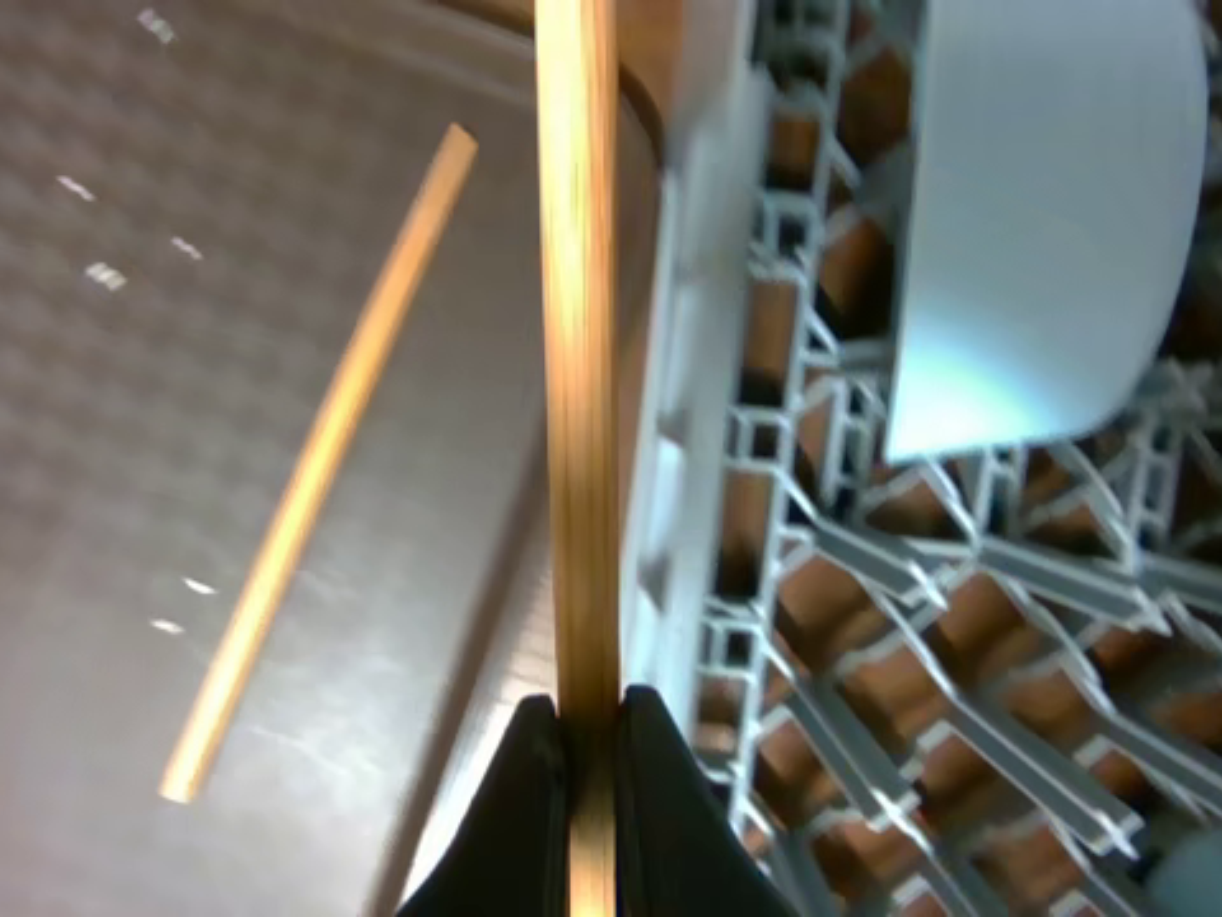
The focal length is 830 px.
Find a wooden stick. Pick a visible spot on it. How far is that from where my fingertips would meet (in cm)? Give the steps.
Where the fingertips would meet: at (591, 758), depth ≈ 9.5 cm
Wooden stick: at (451, 166), depth ≈ 26.7 cm
Ahead = object depth − fingertip depth = 26.7 − 9.5 = 17.2 cm
Right of the fingertips ≈ -4.5 cm
Down from the fingertips ≈ -12.8 cm
Distance = √(ahead² + right² + down²) = √(17.2² + (-4.5)² + (-12.8)²) = 21.9 cm
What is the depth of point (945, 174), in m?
0.147
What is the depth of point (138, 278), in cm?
26.9
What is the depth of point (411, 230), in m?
0.269
